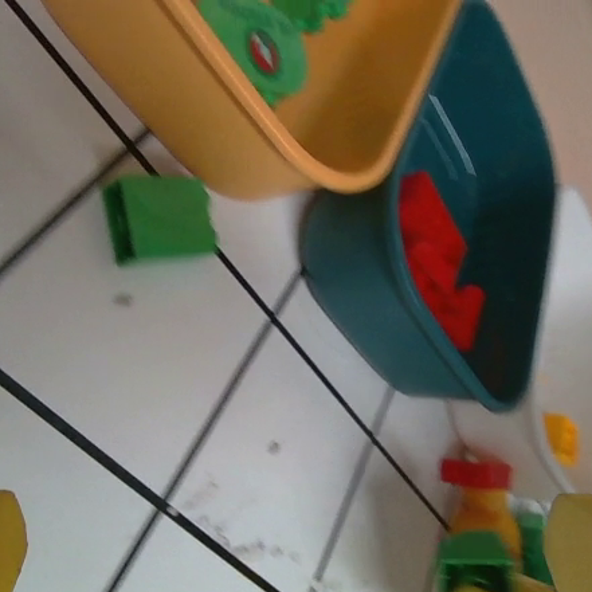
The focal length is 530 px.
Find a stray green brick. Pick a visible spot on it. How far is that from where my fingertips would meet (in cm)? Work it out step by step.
Where the fingertips would meet: at (284, 518), depth ≈ 9.4 cm
Stray green brick: at (161, 219), depth ≈ 20.0 cm
Ahead = object depth - fingertip depth = 20.0 - 9.4 = 10.6 cm
Right of the fingertips ≈ -4.5 cm
Down from the fingertips ≈ -7.4 cm
Distance = √(ahead² + right² + down²) = √(10.6² + (-4.5)² + (-7.4)²) = 13.7 cm
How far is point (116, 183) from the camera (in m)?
0.19
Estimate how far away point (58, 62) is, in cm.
19.3
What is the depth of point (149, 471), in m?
0.20
